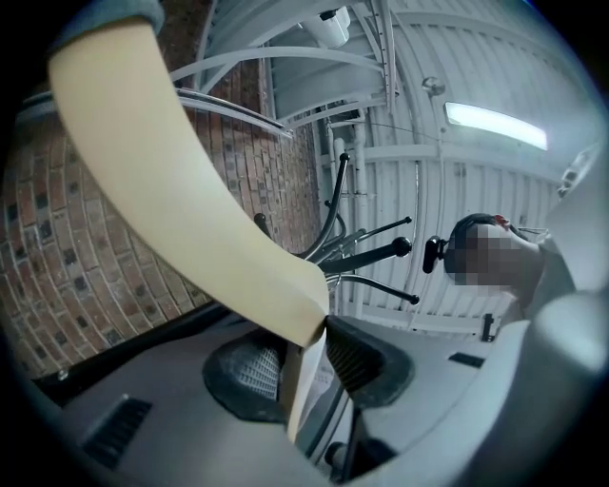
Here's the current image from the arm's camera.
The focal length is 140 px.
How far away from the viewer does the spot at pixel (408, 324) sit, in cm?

149.9 cm

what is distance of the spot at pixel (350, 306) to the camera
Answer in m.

1.677 m

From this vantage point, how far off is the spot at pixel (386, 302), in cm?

179.7 cm

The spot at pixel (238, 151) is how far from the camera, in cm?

58.0 cm

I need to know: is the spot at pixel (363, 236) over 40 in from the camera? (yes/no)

no

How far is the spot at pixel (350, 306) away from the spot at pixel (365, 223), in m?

1.068 m

